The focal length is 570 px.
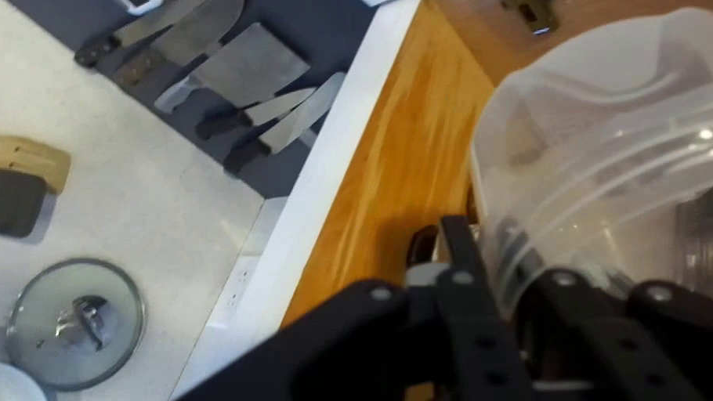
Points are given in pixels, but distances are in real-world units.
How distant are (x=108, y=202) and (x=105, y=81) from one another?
17.1cm

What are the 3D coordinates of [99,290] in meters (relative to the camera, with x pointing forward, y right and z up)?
(0.770, -0.339, -0.119)

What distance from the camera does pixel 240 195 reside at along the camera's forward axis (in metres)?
0.97

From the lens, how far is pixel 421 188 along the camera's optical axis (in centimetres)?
44.5

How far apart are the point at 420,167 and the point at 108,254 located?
54.1 centimetres

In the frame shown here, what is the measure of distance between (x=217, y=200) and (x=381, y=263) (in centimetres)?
58.3

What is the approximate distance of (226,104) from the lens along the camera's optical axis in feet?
2.48

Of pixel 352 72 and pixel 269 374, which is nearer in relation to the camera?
pixel 269 374

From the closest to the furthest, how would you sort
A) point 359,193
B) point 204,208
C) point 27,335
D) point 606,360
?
point 606,360 < point 359,193 < point 27,335 < point 204,208

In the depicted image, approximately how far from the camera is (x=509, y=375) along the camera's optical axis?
90 millimetres

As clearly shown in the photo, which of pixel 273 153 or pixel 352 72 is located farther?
pixel 273 153

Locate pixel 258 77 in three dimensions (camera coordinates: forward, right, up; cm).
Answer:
(67.5, -11.5, 14.5)

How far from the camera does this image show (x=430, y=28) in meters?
0.47

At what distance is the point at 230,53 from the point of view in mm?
652

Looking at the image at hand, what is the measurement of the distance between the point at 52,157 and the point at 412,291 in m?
0.74

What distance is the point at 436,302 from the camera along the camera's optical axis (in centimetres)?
12.1

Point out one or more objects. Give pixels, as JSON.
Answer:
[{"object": "bowl", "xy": [619, 109]}]

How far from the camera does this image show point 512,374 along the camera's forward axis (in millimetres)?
90
